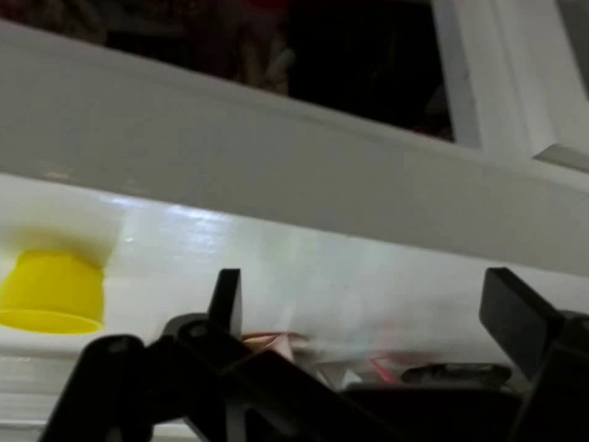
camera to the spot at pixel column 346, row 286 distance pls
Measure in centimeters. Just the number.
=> 29.2
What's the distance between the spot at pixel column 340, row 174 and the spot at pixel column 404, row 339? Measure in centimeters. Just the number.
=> 25.4
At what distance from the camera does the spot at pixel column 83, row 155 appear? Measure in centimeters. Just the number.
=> 18.6
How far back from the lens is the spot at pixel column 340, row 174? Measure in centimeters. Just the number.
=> 23.5
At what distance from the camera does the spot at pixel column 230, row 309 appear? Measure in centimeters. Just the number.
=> 12.6
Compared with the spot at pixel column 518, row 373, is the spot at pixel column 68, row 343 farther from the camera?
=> No.
